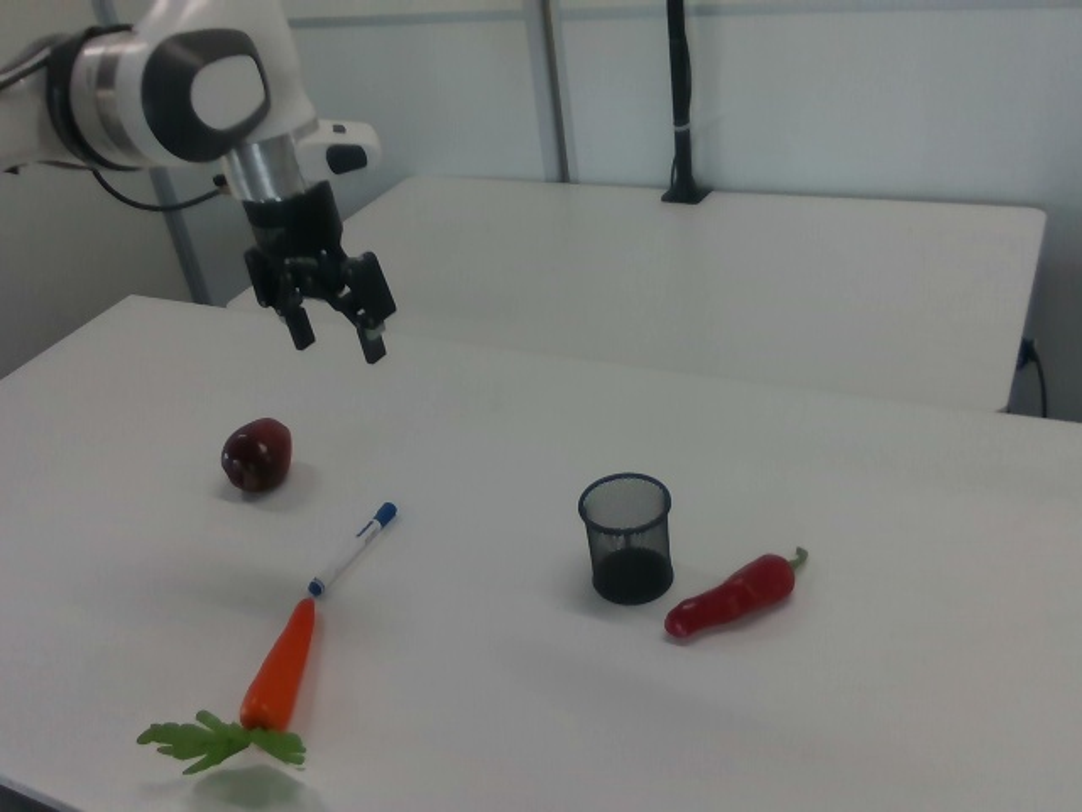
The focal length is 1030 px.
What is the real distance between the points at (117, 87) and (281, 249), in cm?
19.4
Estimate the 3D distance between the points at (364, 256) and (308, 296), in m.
0.081
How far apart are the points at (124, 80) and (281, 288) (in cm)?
25.6
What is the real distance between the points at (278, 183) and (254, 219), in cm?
4.9
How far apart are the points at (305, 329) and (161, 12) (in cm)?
32.4
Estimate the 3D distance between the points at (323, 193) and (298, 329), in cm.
15.8
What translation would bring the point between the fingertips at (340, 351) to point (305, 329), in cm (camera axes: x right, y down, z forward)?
-3.7, -2.2, 1.7
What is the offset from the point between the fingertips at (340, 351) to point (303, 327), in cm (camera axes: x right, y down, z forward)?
-3.8, -2.3, 1.5
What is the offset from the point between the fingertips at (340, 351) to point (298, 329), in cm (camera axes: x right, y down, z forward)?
-4.2, -2.1, 1.0
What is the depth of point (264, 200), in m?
0.860
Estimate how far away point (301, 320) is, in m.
0.981
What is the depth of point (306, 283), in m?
0.907
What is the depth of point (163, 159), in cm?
74.8
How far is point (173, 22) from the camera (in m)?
0.736
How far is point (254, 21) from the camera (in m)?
0.780
